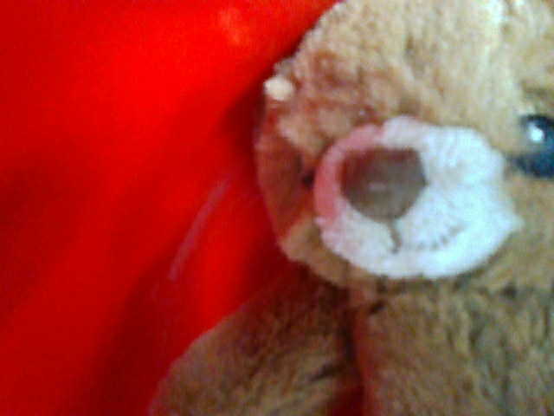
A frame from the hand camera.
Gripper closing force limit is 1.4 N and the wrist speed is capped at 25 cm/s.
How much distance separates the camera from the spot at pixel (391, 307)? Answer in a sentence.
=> The camera depth at the spot at pixel (391, 307) is 75 millimetres.
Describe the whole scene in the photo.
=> A blurry close-up shows a brown plush teddy bear with a white muzzle, a brown nose and a shiny dark eye. The bear is on the right, and a bright red surface fills the left side.
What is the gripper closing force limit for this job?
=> The gripper closing force limit is 1.4 N.
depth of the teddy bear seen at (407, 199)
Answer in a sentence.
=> The range from the camera to the teddy bear seen at (407, 199) is 63 millimetres.
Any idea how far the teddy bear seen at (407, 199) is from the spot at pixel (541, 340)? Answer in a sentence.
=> Going straight from the teddy bear seen at (407, 199) to the spot at pixel (541, 340) covers 25 millimetres.
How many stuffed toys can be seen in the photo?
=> One
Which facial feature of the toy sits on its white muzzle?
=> The brown nose
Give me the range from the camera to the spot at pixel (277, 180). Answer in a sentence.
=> From the lens, the spot at pixel (277, 180) is about 83 millimetres away.
